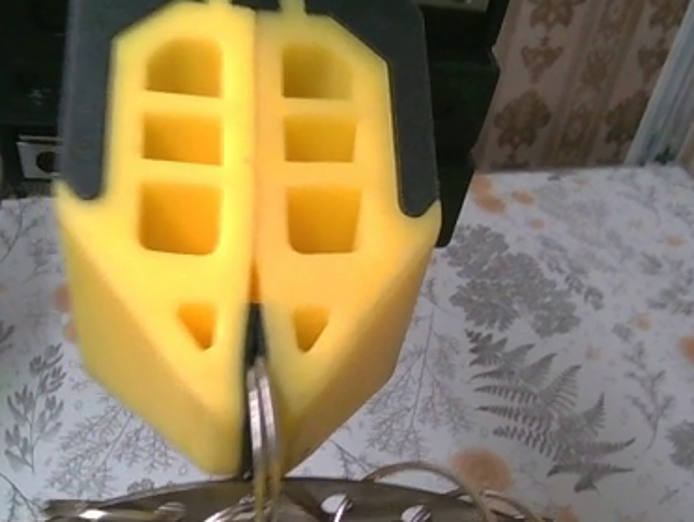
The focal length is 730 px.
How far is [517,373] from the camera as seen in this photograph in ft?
1.787

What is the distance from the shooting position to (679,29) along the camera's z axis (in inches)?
32.45

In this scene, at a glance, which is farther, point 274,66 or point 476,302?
point 476,302

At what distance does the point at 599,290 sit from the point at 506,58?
28.8cm

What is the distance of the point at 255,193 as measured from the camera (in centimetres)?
9.7

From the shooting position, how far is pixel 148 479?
435 mm

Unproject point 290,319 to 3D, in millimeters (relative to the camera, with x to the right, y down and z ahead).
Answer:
(-7, 7, 90)

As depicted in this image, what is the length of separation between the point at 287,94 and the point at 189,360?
46 mm

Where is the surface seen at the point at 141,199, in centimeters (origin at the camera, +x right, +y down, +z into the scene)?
(-2.7, -0.8, 9.4)

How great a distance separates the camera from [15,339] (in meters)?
0.517

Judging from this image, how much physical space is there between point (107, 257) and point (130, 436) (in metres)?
0.403

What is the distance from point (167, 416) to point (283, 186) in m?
0.034

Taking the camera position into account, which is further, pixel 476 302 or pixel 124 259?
pixel 476 302

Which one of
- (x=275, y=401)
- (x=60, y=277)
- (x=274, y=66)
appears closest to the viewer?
(x=275, y=401)

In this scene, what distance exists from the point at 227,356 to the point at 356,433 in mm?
410

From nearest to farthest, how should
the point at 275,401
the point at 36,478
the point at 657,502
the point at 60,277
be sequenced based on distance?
the point at 275,401 → the point at 36,478 → the point at 657,502 → the point at 60,277

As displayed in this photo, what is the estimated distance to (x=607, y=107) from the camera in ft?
2.839

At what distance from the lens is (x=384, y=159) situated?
0.338 feet

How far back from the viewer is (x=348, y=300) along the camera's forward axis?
0.304 ft

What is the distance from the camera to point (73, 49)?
10.2cm

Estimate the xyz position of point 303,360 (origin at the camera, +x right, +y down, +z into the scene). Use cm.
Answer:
(-0.5, 1.2, 8.8)

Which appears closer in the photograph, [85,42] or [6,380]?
[85,42]
